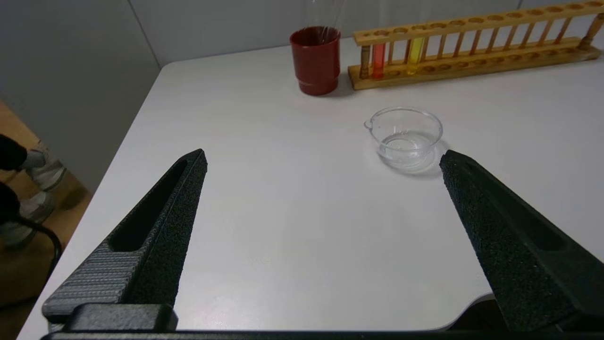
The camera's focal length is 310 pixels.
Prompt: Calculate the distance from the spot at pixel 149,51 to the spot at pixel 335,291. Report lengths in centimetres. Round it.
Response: 66 centimeters.

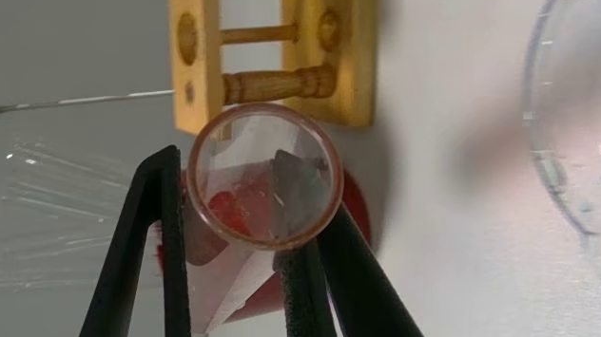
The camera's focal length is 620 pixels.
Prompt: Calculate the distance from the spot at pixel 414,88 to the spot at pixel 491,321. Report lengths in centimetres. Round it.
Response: 10 centimeters.

